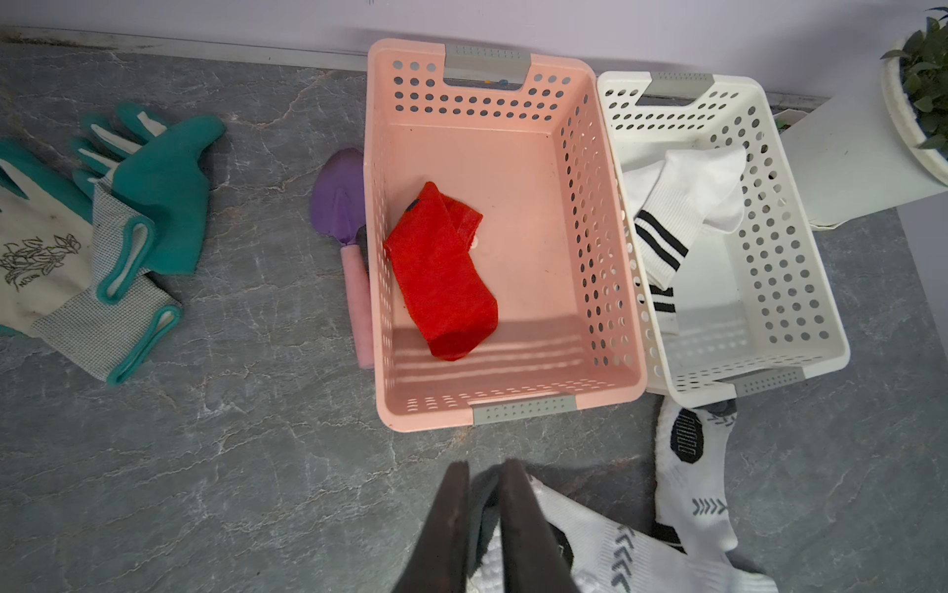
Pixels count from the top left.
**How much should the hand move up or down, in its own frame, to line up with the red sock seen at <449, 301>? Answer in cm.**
5.7 cm down

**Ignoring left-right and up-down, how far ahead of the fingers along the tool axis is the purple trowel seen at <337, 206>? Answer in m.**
0.243 m

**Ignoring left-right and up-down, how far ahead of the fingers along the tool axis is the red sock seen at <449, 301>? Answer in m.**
0.206 m

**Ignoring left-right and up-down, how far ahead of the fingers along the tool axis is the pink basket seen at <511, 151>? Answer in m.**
0.341 m

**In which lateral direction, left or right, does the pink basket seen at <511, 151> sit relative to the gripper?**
right

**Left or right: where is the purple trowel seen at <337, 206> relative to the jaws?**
left

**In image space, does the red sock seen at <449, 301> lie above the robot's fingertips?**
yes

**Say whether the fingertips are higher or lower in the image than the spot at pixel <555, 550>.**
higher

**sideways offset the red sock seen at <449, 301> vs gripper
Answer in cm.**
2.6 cm to the left

